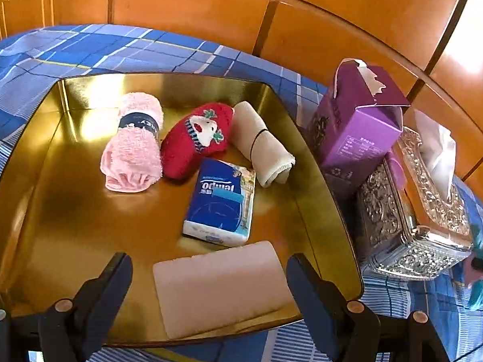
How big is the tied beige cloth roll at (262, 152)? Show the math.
True span: about 9.2 cm
Edge pixels: (233, 117), (286, 181)
Apparent span = sqrt((286 - 233)^2 + (181 - 117)^2) = 83 px
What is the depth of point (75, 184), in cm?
21.8
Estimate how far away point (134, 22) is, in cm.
49.2
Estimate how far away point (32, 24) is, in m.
0.850
